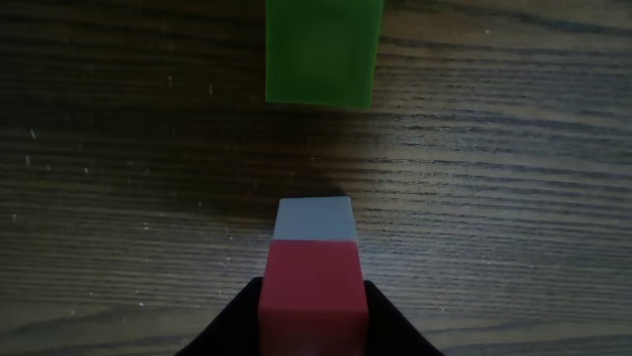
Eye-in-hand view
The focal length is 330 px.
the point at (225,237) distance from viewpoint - 13cm
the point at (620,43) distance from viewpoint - 10cm
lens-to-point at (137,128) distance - 11cm
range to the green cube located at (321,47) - 7cm
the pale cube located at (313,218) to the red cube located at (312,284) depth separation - 3cm
